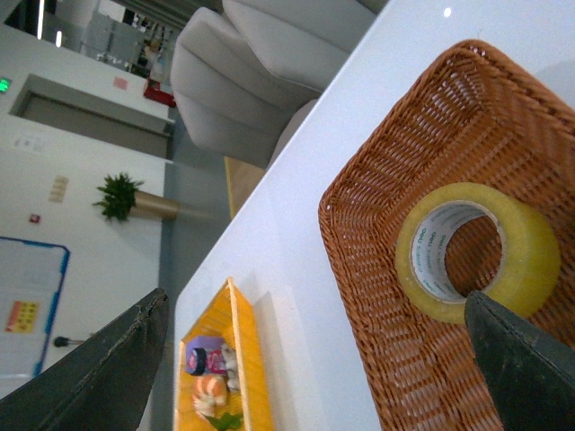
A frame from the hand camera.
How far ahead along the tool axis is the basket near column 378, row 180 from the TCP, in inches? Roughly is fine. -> The basket near column 378, row 180 is 12 inches ahead.
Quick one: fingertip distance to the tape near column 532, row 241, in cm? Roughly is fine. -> 21 centimeters.
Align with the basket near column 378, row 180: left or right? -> Should be right.
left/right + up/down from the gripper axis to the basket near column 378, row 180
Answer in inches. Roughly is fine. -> Move 4 inches right and 4 inches down.
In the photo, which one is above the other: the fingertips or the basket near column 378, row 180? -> The basket near column 378, row 180 appears above the fingertips in the photo.
